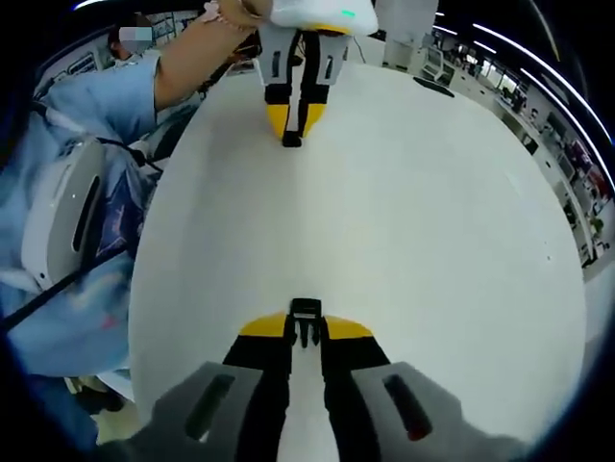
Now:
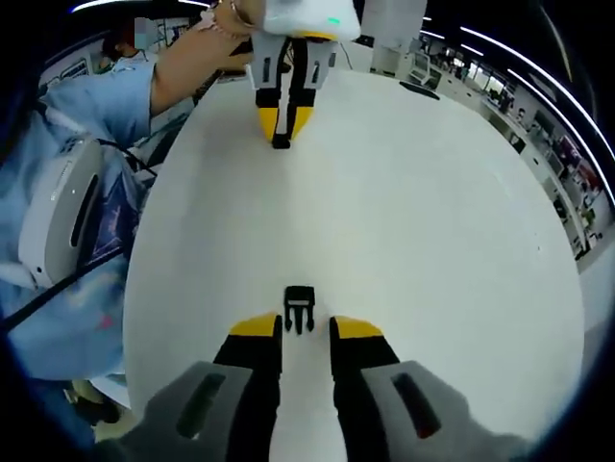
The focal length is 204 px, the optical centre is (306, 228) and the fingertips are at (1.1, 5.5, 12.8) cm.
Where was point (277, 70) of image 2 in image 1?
[287, 64]
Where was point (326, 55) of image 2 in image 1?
[339, 49]
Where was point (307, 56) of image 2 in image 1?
[320, 50]
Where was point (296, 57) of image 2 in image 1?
[308, 49]
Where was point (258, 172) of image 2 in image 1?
[266, 172]
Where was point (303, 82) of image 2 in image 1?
[315, 77]
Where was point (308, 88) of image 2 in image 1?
[321, 83]
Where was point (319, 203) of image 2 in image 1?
[329, 206]
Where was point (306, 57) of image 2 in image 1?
[318, 51]
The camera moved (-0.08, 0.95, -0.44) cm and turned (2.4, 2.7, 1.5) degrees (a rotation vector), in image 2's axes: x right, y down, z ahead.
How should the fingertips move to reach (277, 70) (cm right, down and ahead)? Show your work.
Match in image 1: (287, 64)
Lens distortion: too large to triangulate
Depth ≈ 14.6 cm
Right of the camera ≈ -2.7 cm
Down from the camera ≈ -14.7 cm
From the fingertips = (right, down, depth) − fingertips = (-2.7, -14.7, 14.6) − (1.1, 5.5, 12.8) = (-3.8, -20.2, 1.8) cm
Is that point where the fingertips would close? no
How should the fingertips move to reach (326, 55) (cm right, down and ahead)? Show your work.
Match in image 1: (339, 49)
Lens distortion: too large to triangulate
Depth ≈ 14.9 cm
Right of the camera ≈ 2.0 cm
Down from the camera ≈ -17.5 cm
From the fingertips = (right, down, depth) − fingertips = (2.0, -17.5, 14.9) − (1.1, 5.5, 12.8) = (0.9, -23.0, 2.1) cm
Is that point where the fingertips would close? no
